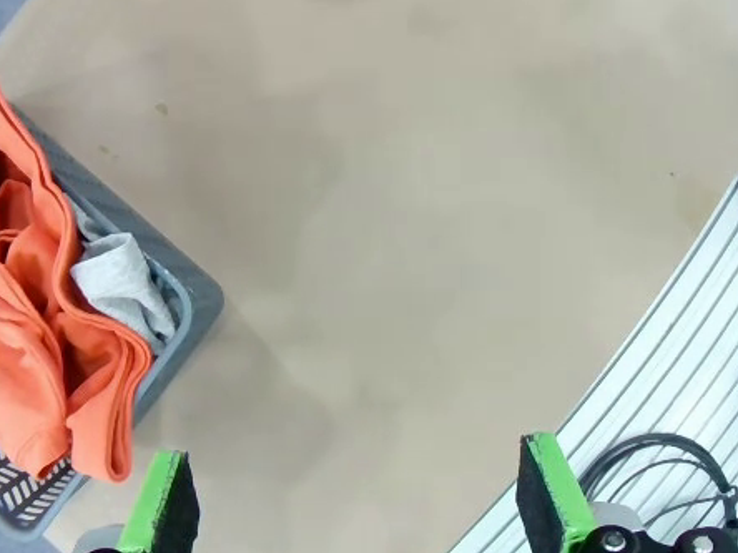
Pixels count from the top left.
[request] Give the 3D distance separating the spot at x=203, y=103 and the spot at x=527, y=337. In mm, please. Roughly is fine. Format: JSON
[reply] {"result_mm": 315}
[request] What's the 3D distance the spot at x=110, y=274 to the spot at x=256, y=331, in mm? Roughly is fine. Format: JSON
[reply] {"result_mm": 161}
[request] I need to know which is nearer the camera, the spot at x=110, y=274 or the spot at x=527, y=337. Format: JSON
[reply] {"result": "spot at x=110, y=274"}
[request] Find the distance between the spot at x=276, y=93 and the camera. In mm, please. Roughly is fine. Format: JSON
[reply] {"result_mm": 451}
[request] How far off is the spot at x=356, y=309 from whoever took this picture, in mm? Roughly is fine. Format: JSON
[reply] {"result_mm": 456}
